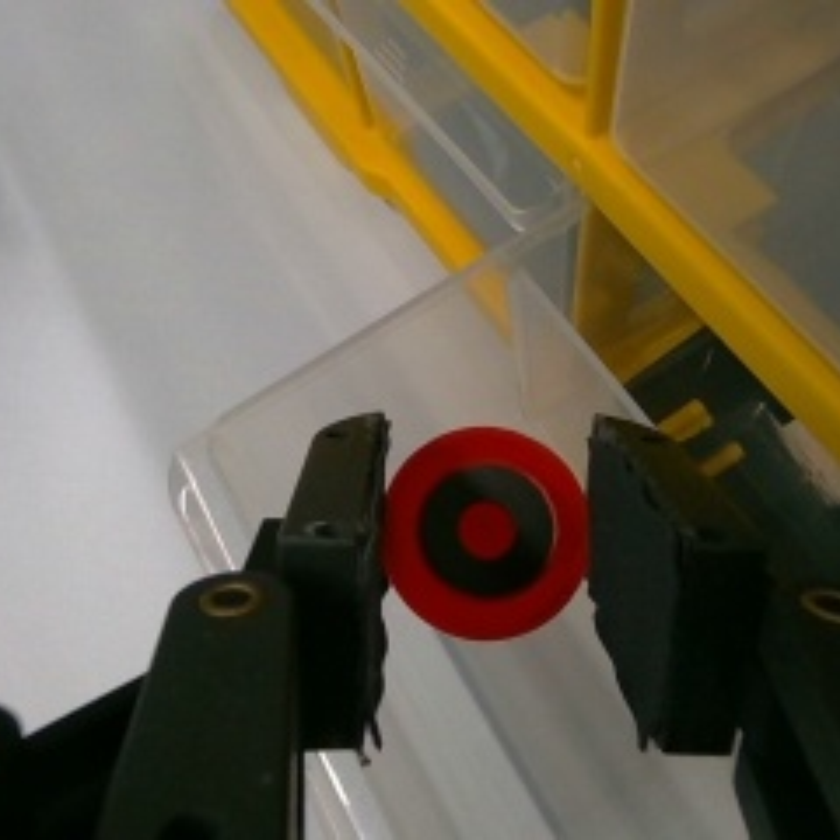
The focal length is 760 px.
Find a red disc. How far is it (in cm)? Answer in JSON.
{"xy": [467, 614], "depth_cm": 8.4}
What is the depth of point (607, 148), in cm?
13.2
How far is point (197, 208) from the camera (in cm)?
30.0
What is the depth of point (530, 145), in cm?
15.2
